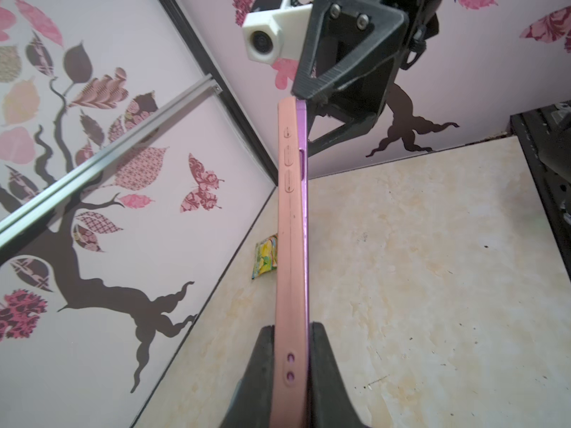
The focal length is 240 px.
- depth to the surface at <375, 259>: 48.8 centimetres
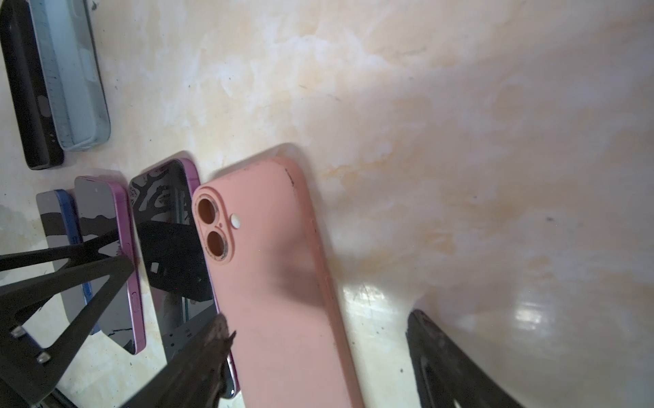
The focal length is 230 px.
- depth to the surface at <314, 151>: 10.7 centimetres
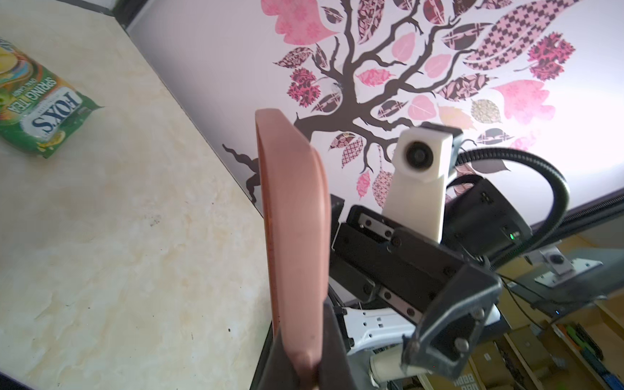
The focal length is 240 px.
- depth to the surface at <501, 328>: 43.9 centimetres
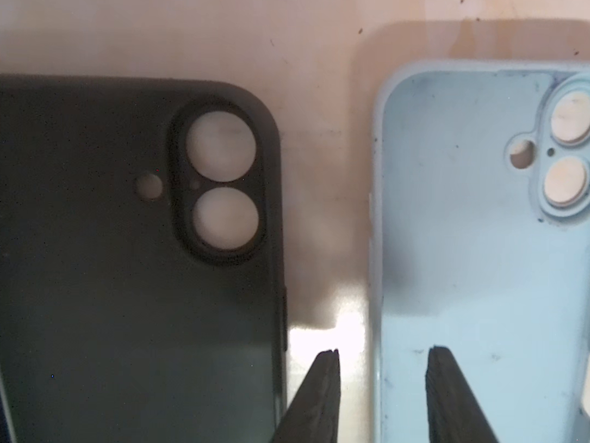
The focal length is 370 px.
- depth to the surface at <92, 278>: 10.8 centimetres
